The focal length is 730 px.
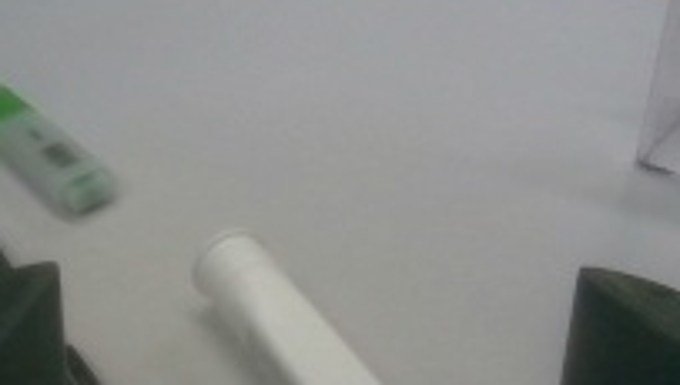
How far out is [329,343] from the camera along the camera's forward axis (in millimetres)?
193

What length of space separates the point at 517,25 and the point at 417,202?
0.582ft

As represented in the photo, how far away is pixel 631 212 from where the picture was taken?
0.277 metres

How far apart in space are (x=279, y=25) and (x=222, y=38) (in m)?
0.036

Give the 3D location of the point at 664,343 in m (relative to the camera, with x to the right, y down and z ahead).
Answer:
(0.035, 0.017, 0.084)

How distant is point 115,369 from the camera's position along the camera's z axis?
220 mm

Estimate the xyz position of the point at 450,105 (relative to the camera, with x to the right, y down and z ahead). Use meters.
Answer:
(0.050, -0.040, 0.352)

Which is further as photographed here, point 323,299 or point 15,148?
point 15,148

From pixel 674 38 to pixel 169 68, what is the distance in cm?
25.1

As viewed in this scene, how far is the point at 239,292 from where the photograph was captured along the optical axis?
0.708 ft

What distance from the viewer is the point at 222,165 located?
1.050 feet

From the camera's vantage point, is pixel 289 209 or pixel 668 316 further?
pixel 289 209

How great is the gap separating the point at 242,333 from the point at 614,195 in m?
0.154

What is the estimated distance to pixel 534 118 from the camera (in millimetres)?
338

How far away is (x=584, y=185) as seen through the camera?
293mm

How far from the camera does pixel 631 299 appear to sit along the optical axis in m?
0.091

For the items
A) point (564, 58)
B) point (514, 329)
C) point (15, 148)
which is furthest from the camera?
point (564, 58)
